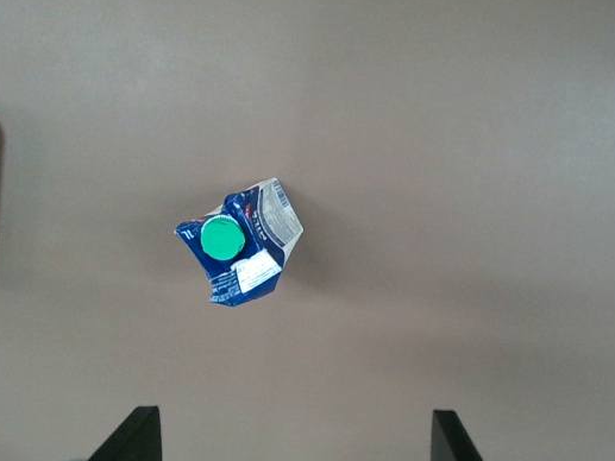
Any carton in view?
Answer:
Yep
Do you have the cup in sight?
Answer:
Nope
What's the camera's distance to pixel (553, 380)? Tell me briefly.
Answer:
The distance between the lens and pixel (553, 380) is 0.554 meters.
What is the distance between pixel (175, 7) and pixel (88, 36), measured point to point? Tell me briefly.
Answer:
Pixel (88, 36) lies at a distance from pixel (175, 7) of about 0.102 meters.
